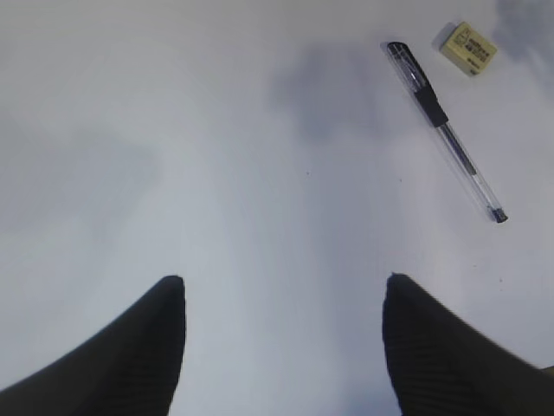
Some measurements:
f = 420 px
**In an upside-down mirrored copy of this picture, flipped only top to bottom, which half holds the eraser located at [467, 48]: left or right?**
Right.

**To slide the pen located at [446, 130] away from the centre of the photo, which side of it should I push, right or left?**
Left.

**Starting a slow upward pan at the bottom of the picture, which would a viewer see before the other: the eraser located at [467, 48] or the pen located at [446, 130]?**
The pen.

